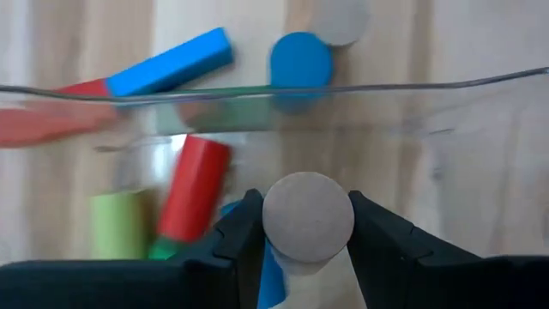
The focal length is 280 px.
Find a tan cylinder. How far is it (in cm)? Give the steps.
Location: (306, 214)
Edge pixels: (267, 236), (352, 206)
Span in pixels = √((352 - 267)² + (236 - 206)²) = 90 px
True span ≈ 2.9 cm
Depth = focal length × true span / span in pixels = 280 × 2.9 / 90 = 9.0 cm
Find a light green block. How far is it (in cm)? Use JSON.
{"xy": [119, 225], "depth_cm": 15.2}
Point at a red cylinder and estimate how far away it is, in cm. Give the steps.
Location: (194, 189)
Edge pixels: (179, 240), (209, 141)
Span in pixels = √((209 - 179)² + (240 - 141)²) = 103 px
True span ≈ 5.8 cm
Depth = focal length × true span / span in pixels = 280 × 5.8 / 103 = 15.8 cm
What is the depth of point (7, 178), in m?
0.178
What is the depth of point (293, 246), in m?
0.084
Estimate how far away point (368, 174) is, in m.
0.195
